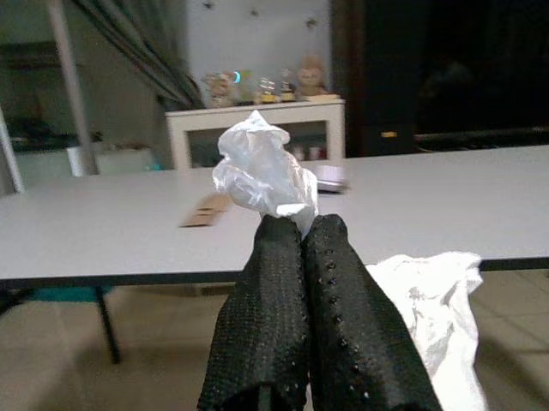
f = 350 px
- Is the distance from the camera to the point at x=313, y=290 greater than the distance to the point at x=177, y=223?
- no
- Tell me the distance from the camera to the point at x=246, y=269. (in centimeters) Tell me briefly.
- It's 7.1 cm away.
- hey which is further back, the point at x=340, y=195 or the point at x=175, y=248
Tell me briefly.
- The farther one is the point at x=340, y=195.
- Where along the depth axis is the point at x=241, y=187, counting from the camera (centimeters)? Tell me briefly.
- The point at x=241, y=187 sits about 9.5 cm away.
- the depth at the point at x=313, y=293 (centimeters)? Tell me briefly.
- The point at x=313, y=293 sits about 6.6 cm away.
- Any idea how far the point at x=241, y=187 is from the point at x=177, y=223 (centimeters)? Tell me briefly.
- Straight line: 55.0 cm.
